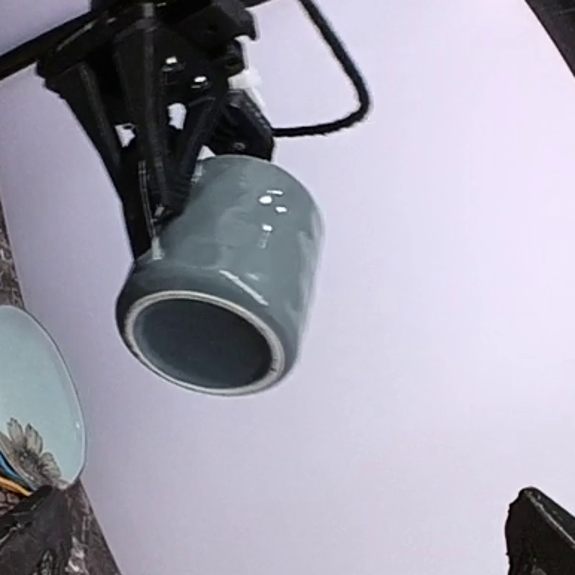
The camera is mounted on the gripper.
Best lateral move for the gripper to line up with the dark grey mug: left.
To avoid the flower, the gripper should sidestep right.
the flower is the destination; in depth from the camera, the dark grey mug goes farther
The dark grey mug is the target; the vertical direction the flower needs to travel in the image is up.
